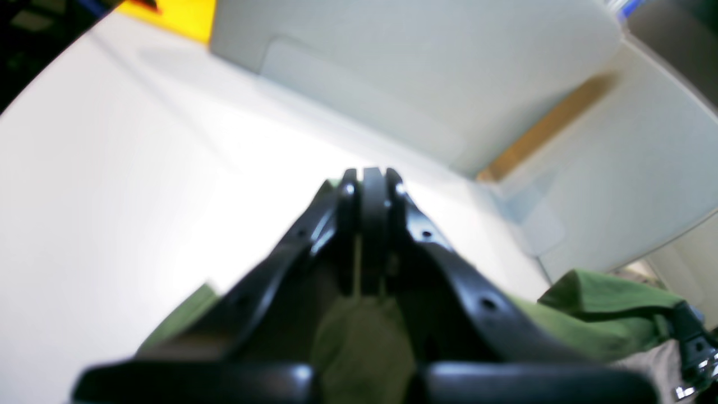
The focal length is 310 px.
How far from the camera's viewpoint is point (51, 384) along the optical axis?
0.810ft

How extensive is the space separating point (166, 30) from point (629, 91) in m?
0.967

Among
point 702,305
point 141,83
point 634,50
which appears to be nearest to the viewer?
point 141,83

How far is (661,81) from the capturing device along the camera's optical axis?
612 mm

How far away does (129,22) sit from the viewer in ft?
1.759

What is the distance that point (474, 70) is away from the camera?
65.1 cm

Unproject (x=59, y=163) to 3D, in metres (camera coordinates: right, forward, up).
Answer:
(-0.353, 0.346, 0.048)

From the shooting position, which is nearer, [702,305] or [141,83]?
[141,83]

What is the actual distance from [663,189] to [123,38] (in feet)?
3.342

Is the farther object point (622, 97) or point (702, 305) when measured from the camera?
point (702, 305)

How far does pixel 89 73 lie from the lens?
1.416 ft

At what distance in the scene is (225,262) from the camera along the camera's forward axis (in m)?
0.379

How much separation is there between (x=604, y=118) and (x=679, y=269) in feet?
3.024

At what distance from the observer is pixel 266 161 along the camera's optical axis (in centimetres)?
50.9

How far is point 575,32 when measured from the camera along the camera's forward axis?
1.968ft

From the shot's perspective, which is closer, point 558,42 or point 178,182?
point 178,182

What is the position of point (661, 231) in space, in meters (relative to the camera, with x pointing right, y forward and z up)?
(0.572, 0.579, -0.051)

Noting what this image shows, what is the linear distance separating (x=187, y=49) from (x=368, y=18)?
1.133 ft

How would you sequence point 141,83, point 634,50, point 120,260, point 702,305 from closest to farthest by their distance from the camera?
point 120,260 < point 141,83 < point 634,50 < point 702,305

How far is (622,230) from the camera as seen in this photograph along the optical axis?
63.6 centimetres

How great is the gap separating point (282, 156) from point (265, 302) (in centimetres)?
50.2

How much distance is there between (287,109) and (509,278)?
0.591 metres

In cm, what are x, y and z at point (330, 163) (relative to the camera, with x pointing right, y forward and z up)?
(-6.6, 58.8, 8.0)
